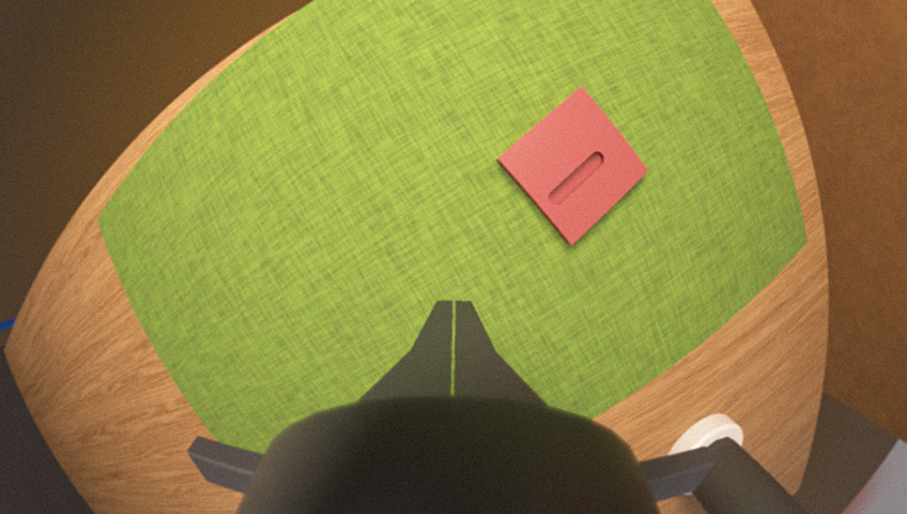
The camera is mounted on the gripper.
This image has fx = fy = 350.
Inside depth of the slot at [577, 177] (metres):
0.006
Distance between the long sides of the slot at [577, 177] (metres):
0.010
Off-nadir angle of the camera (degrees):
9
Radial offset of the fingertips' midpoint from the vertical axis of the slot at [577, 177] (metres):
0.095
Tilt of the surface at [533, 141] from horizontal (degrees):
0
